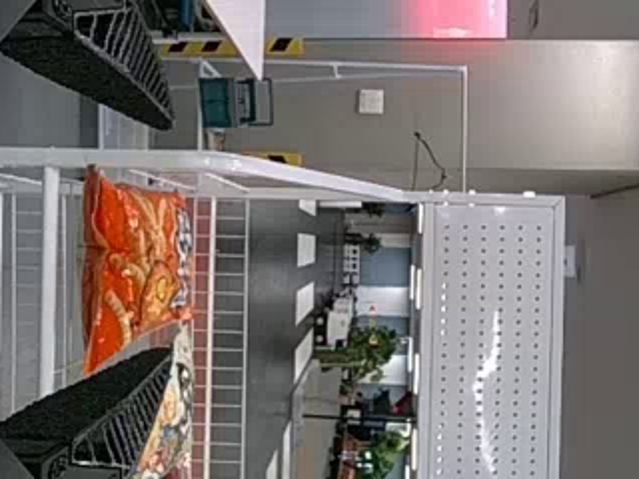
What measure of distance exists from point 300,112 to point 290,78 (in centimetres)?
22.5

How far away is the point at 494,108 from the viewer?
7.084 ft

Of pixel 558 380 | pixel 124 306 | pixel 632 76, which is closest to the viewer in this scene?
pixel 124 306

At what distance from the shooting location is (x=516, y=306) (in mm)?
576

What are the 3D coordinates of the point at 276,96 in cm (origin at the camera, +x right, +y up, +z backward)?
(-22.5, 75.9, -231.1)

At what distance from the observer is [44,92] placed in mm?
1662

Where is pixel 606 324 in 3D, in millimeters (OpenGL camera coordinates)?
(1812, -538, -2612)

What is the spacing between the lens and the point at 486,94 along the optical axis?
7.107ft

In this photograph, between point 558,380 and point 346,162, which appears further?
point 346,162

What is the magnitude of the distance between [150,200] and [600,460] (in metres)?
3.298

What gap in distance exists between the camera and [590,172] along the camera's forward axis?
6.984 feet

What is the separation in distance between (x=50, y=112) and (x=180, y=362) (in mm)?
1568

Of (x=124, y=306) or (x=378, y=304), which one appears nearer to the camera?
(x=124, y=306)

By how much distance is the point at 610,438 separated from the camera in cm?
253.6

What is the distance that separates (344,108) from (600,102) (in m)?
1.298

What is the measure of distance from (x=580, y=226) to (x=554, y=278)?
9.441 feet

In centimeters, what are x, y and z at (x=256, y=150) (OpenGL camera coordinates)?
(-33.0, 47.2, -232.0)

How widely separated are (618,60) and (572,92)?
280mm

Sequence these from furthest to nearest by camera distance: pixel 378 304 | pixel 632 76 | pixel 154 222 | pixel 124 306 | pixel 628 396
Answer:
pixel 378 304, pixel 628 396, pixel 632 76, pixel 154 222, pixel 124 306

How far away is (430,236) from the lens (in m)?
0.585

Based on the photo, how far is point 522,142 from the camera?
2.137m

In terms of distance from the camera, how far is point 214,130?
1.932 meters
